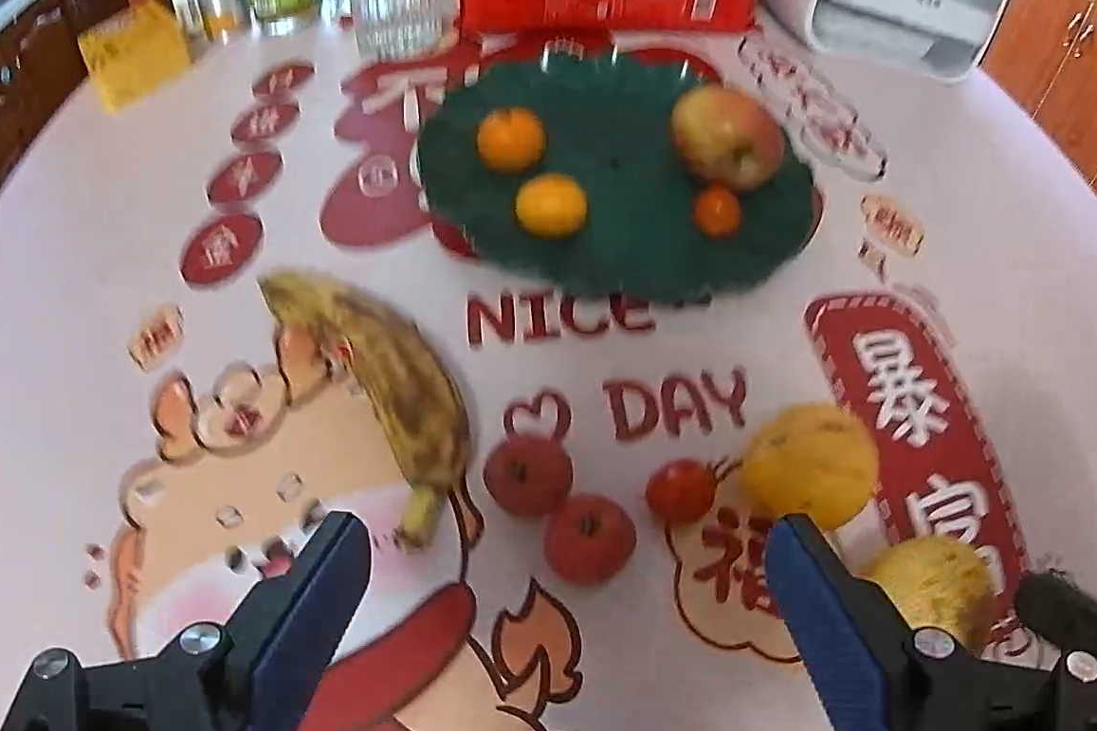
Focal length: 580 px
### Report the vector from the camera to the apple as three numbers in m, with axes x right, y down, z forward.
(0.094, -0.128, 0.299)

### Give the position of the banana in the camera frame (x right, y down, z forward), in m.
(-0.070, 0.009, 0.226)

